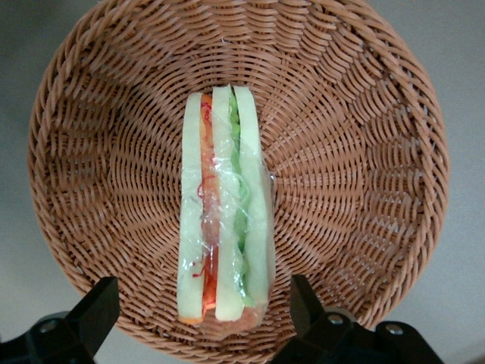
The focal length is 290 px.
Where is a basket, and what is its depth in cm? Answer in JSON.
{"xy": [363, 152], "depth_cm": 22.9}
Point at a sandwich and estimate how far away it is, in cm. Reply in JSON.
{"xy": [224, 227], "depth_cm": 15.3}
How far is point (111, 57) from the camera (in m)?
0.205
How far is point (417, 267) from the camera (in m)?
0.202
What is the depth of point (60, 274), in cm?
30.7
